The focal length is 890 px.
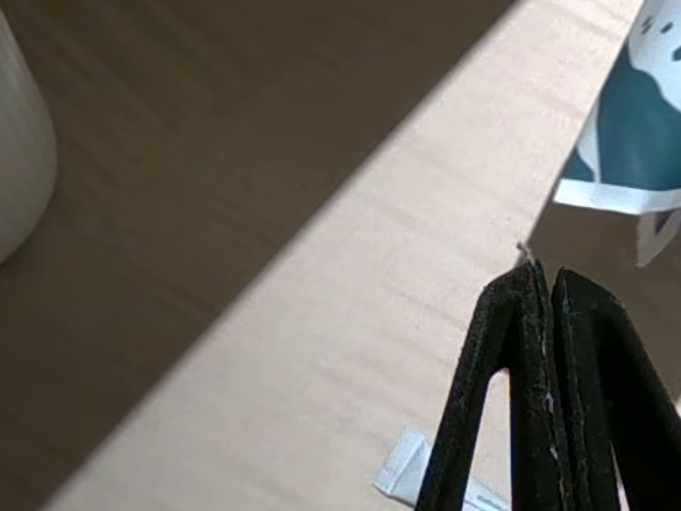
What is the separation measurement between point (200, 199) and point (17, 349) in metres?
0.069

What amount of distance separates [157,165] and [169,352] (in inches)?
2.52

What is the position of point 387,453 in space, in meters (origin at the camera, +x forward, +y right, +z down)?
(0.253, 0.014, 0.057)

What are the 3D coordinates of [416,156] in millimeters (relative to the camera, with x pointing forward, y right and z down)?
(300, 27, -33)

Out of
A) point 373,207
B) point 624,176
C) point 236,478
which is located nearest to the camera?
point 624,176

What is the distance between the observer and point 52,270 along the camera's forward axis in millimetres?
279

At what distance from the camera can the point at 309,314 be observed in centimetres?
27.3

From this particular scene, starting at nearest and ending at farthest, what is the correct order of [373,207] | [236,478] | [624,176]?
[624,176] → [236,478] → [373,207]

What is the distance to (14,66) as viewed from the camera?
25.3 centimetres

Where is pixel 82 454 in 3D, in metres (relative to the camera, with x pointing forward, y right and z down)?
(0.253, -0.069, 0.055)

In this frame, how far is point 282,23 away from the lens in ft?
1.063

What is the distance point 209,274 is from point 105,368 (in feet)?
0.133

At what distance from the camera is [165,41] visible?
31.9 cm

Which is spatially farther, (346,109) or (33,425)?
(346,109)

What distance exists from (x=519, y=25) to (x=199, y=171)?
0.418 feet

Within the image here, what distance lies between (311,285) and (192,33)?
10.3cm

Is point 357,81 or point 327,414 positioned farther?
point 357,81

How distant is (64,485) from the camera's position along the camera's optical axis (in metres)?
0.249

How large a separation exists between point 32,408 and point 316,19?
0.530ft

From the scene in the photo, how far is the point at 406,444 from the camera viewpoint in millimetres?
251

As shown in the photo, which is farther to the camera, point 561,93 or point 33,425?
point 561,93

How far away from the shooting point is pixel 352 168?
0.975ft

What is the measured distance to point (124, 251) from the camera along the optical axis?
0.925 ft
